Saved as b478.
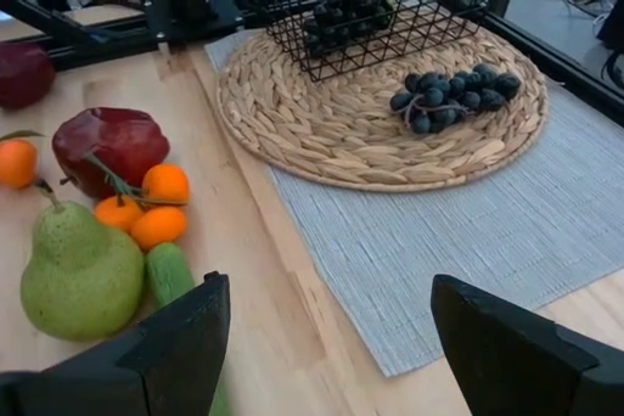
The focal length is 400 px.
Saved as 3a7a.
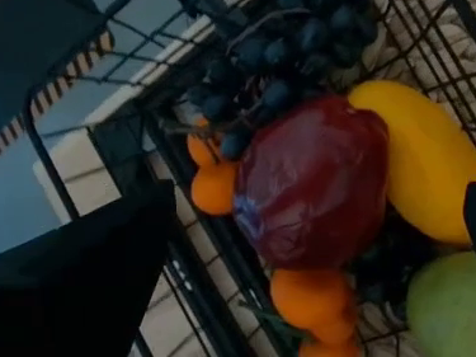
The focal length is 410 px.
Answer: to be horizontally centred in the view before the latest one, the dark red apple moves right.
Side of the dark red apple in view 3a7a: right.
